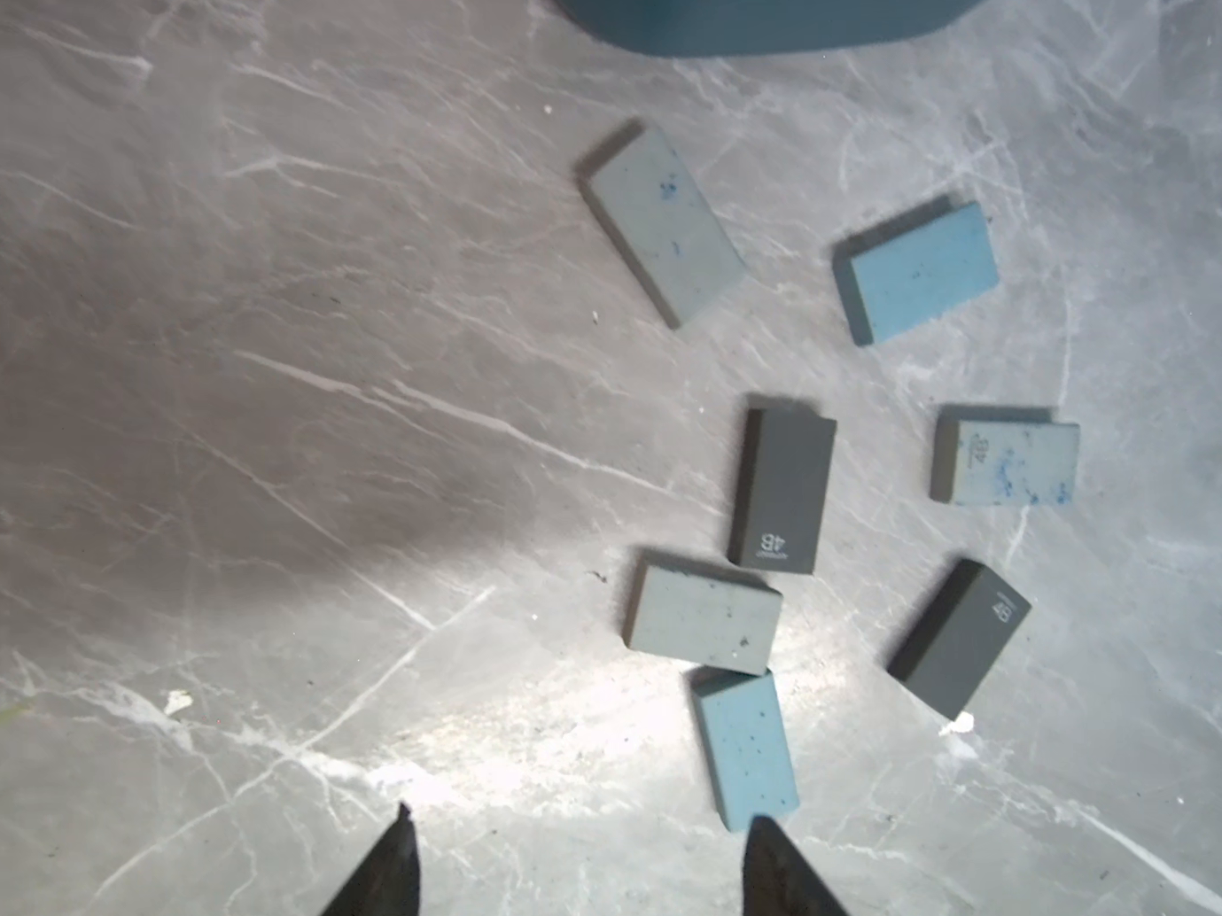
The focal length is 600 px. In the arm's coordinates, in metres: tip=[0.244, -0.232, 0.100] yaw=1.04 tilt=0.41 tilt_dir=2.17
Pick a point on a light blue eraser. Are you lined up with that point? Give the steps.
Light blue eraser: pixel (746, 750)
Going straight down, the gripper lands at: (534, 663)
Gap right in the image ≈ 0.065 m
Gap up in the image ≈ -0.027 m
Image right, in the arm's axes = (cos(yaw), sin(yaw)) = (cos(1.04), sin(1.04)) = (0.506, 0.862)
Image up, in the arm's axes = (-sin(yaw), cos(yaw)) = (-0.862, 0.506)
Move = gap right × image right + gap up × image up = 0.065 × (0.506, 0.862) + (-0.027) × (-0.862, 0.506) = (0.056, 0.042) m
New position = tip + move = (0.244, -0.232) + (0.056, 0.042) = (0.300, -0.190) m
Length of the move = √(0.056² + 0.042²) = 0.070 m
Lined up (within 0.02 m)? 0.070 ≥ 0.02, so no
